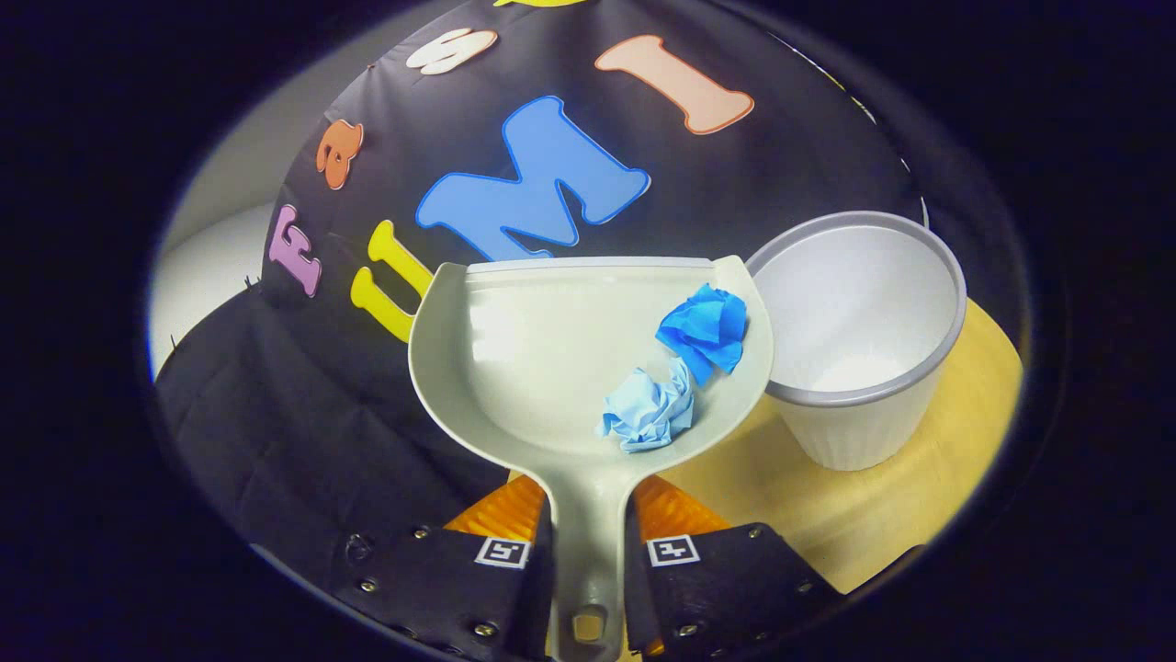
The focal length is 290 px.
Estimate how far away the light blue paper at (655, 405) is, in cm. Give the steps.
Physical span ≈ 5.1 cm
Edge pixels: (602, 418), (694, 397)
Apparent span = sqrt((694 - 602)^2 + (418 - 397)^2) = 94 px
Distance from the camera = focal length * physical span / apparent span = 290 * 5.1 / 94 = 15.7 cm
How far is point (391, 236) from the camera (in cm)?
47.6
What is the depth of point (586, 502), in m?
0.108
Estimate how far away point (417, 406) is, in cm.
75.7
